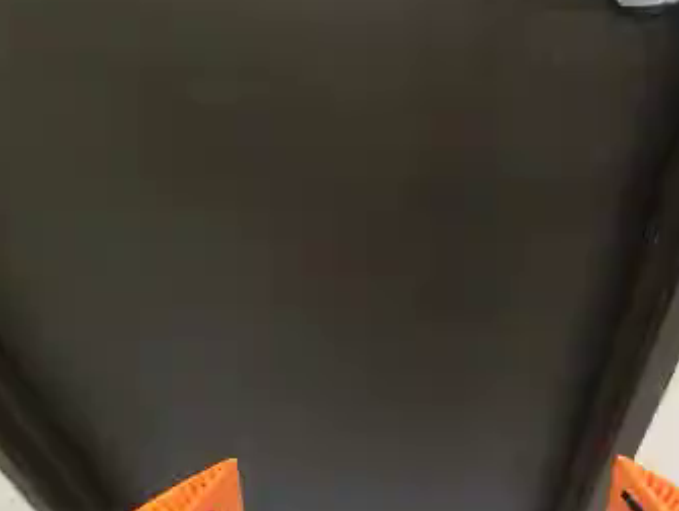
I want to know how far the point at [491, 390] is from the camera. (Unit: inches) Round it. 26 inches
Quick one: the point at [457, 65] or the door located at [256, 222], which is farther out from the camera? The door located at [256, 222]
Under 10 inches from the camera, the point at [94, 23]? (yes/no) No
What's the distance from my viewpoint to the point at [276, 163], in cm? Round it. 56 centimetres
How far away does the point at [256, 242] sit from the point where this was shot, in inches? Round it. 24 inches
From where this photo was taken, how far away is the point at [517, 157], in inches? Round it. 19 inches
